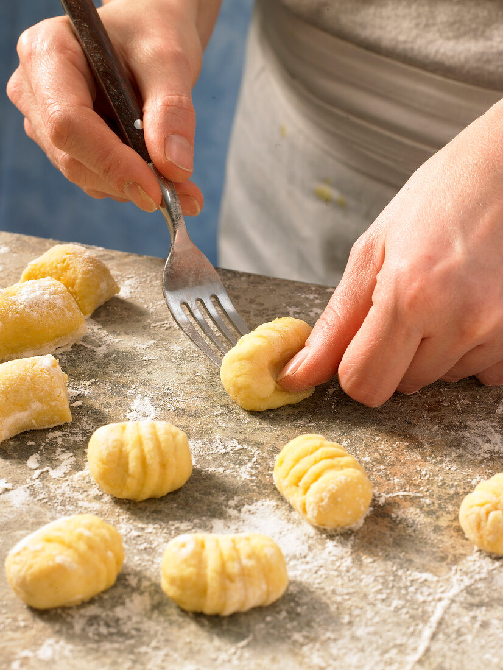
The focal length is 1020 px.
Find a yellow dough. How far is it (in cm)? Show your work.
Position in the image: (222, 571)
Edges: (162, 571), (287, 573)
Apparent size = √((287 - 162)² + (573 - 571)²) = 125 px
Real size ≈ 3.2 cm
Distance from the camera = focal length · real size / apparent size = 1020 · 3.2 / 125 = 26.1 cm
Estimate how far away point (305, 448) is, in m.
0.292
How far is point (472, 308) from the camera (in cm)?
30.5
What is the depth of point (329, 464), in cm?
28.8
